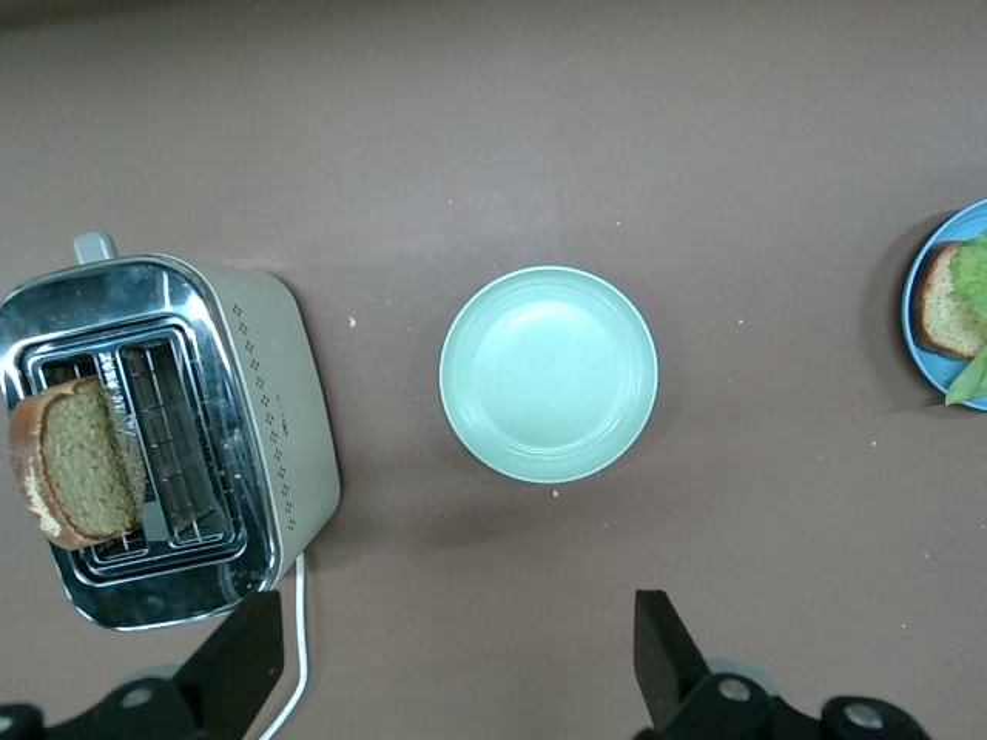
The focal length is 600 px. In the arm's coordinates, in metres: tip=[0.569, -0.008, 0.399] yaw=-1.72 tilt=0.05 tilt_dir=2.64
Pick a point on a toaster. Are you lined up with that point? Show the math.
Toaster: at (279, 447)
Spot straight below the gripper: (494, 386)
Gap right in the image: about -0.152 m
Gap up in the image: about -0.021 m
Image right, in the arm's axes = (cos(yaw), sin(yaw)) = (cos(-1.72), sin(-1.72)) = (-0.149, -0.989)
Image up, in the arm's axes = (-sin(yaw), cos(yaw)) = (0.989, -0.149)
Move = gap right * image right + gap up * image up = -0.152 * (-0.149, -0.989) + (-0.021) * (0.989, -0.149) = (0.002, 0.153) m
Goal = tip + move = (0.569, -0.008) + (0.002, 0.153) = (0.571, 0.145) m
Length of the move = sqrt(0.002^2 + 0.153^2) = 0.153 m
Lined up (within 0.02 m)? 0.153 >= 0.02, so no
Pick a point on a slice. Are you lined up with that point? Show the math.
Slice: at (77, 464)
Spot straight below the gripper: (494, 386)
Gap right in the image: about -0.254 m
Gap up in the image: about -0.014 m
Image right, in the arm's axes = (cos(yaw), sin(yaw)) = (cos(-1.72), sin(-1.72)) = (-0.149, -0.989)
Image up, in the arm's axes = (-sin(yaw), cos(yaw)) = (0.989, -0.149)
Move = gap right * image right + gap up * image up = -0.254 * (-0.149, -0.989) + (-0.014) * (0.989, -0.149) = (0.024, 0.253) m
Goal = tip + move = (0.569, -0.008) + (0.024, 0.253) = (0.593, 0.245) m
Length of the move = sqrt(0.024^2 + 0.253^2) = 0.254 m
Lined up (within 0.02 m)? 0.254 >= 0.02, so no
